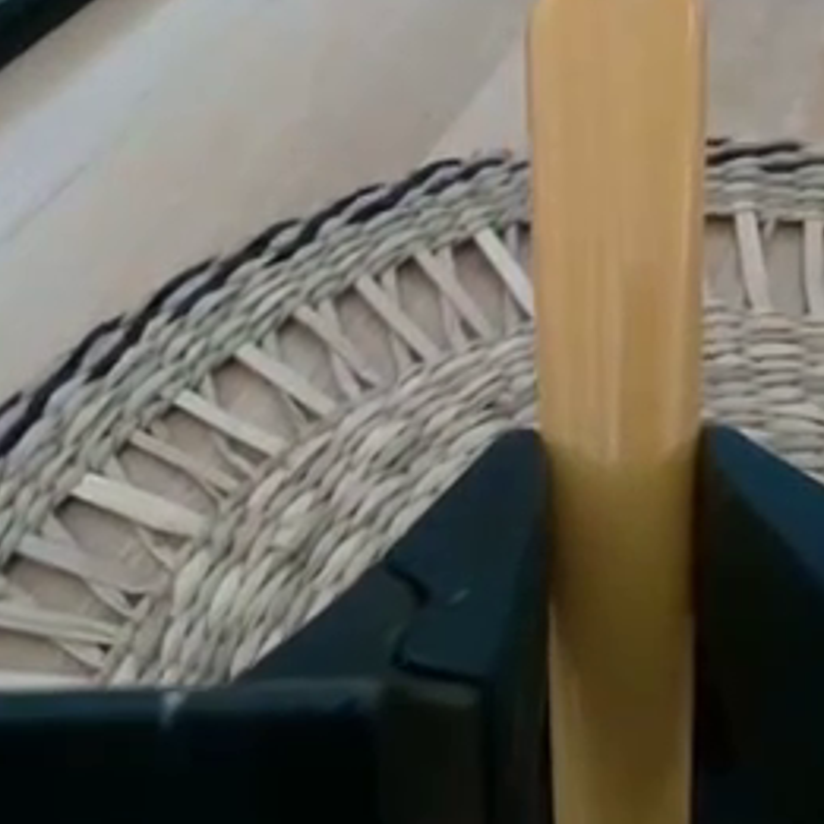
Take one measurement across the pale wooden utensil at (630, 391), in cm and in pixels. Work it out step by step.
Actual size ≈ 1.7 cm
Endpoints: (538, 391), (699, 391)
Apparent size = 699 - 538 = 161 px
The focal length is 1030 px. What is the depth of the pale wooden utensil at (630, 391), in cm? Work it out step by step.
Depth = focal length * actual size / apparent size = 1030 * 1.7 / 161 = 10.9 cm
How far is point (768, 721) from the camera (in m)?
0.081
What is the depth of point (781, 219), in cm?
27.6
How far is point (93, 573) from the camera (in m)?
0.215
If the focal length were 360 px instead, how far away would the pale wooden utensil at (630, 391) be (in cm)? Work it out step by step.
Depth = focal length * actual size / apparent size = 360 * 1.7 / 161 = 3.8 cm
